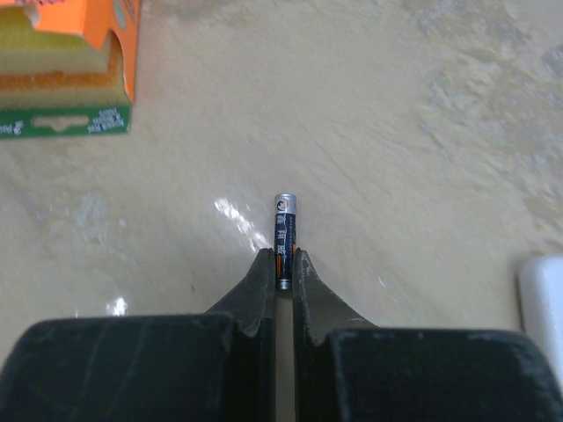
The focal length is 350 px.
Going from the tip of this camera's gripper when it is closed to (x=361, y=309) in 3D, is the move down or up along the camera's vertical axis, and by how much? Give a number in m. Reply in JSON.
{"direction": "down", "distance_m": 0.023}

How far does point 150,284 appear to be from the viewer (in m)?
0.150

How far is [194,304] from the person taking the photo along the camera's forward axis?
14.9 cm

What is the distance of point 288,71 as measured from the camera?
18.5 centimetres

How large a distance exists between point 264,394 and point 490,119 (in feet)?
0.604

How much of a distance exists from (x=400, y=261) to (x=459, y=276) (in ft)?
0.091

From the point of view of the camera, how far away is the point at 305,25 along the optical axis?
7.67 inches

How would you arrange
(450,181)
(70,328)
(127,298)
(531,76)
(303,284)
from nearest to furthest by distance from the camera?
1. (70,328)
2. (303,284)
3. (127,298)
4. (450,181)
5. (531,76)

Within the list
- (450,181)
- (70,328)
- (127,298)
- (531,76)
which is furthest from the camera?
(531,76)

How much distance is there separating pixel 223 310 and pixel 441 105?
162mm

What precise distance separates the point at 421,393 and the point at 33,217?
0.181m

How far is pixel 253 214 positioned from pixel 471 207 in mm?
105

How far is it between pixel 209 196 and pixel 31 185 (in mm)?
84

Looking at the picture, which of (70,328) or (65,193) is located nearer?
(70,328)

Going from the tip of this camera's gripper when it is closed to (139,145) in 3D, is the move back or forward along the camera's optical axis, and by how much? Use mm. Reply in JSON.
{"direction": "forward", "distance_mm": 20}

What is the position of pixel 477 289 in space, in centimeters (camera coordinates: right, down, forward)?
(8.6, 3.3, 15.6)

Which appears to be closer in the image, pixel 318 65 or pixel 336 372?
pixel 336 372

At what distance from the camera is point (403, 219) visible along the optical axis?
16.4 cm

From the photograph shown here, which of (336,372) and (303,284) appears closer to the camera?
(336,372)

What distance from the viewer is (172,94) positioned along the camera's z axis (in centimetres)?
17.8

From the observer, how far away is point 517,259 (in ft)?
0.528

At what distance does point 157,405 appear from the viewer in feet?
0.096

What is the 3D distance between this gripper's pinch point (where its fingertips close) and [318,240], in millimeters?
19

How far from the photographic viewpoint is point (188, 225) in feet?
0.521

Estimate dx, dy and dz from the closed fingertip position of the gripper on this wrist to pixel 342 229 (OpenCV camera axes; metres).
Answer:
(0.027, -0.012, 0.012)

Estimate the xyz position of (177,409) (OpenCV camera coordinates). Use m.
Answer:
(-0.009, 0.016, 0.029)

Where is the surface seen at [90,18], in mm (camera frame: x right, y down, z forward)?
(-79, -79, 137)
